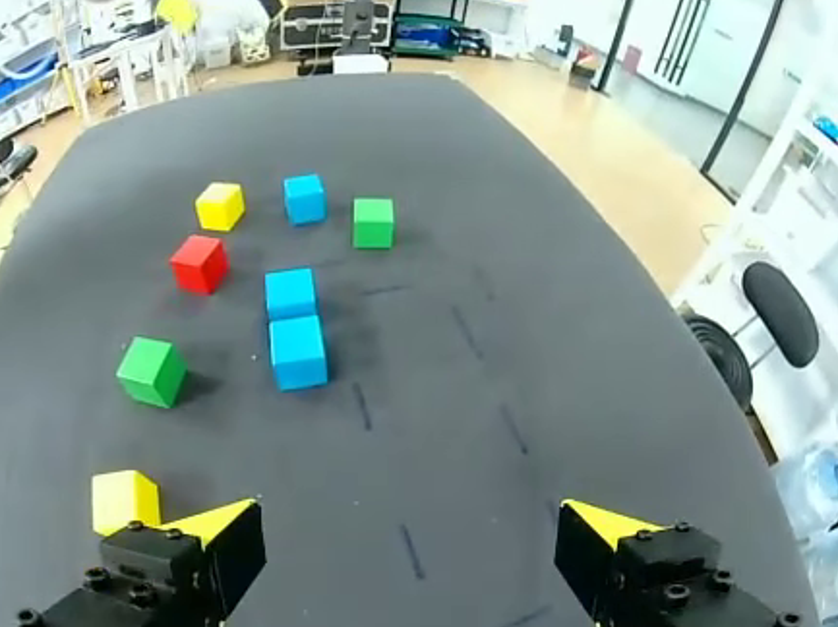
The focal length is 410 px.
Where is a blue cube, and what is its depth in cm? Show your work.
Location: (299, 349)
Edge pixels: (292, 320), (303, 387)
Apparent size = sqrt((303 - 292)^2 + (387 - 320)^2) = 68 px
Physical size ≈ 3.9 cm
Distance = focal length * physical size / apparent size = 410 * 3.9 / 68 = 23.5 cm
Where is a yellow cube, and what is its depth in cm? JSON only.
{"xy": [221, 204], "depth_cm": 28.6}
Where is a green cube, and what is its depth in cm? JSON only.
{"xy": [151, 372], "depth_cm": 19.6}
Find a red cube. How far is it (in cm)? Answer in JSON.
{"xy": [200, 266], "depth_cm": 24.7}
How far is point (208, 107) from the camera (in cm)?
46.3
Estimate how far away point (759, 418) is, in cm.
101.7
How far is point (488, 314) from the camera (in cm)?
29.2
